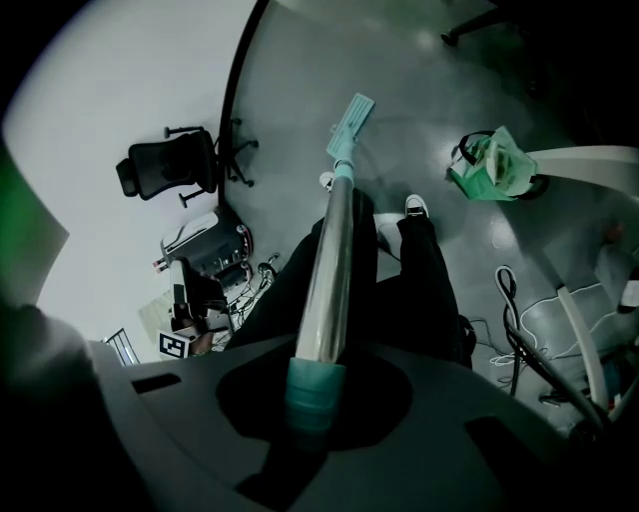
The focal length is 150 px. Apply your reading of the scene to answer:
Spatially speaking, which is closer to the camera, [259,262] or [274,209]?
[274,209]

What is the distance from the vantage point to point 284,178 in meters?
1.017

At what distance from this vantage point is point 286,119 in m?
0.759

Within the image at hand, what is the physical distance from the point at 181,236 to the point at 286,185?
55.05 inches

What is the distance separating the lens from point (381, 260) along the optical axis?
2.781 feet

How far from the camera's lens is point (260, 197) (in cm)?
130.7

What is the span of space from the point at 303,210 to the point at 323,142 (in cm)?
47.2

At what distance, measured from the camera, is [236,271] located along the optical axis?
2.267 m

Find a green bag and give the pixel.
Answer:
(489, 168)

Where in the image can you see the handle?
[334, 250]

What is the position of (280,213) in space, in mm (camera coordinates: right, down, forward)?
(-341, -367, 1231)

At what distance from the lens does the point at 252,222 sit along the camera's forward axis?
5.322 feet

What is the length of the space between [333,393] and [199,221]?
2.143 metres

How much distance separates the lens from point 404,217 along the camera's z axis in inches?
25.91

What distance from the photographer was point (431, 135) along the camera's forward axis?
421 millimetres

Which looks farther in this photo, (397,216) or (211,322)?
(397,216)

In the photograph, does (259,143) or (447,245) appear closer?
(447,245)

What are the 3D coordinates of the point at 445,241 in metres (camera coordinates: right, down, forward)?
(0.581, -0.070, 0.578)

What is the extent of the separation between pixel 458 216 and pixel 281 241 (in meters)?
1.336
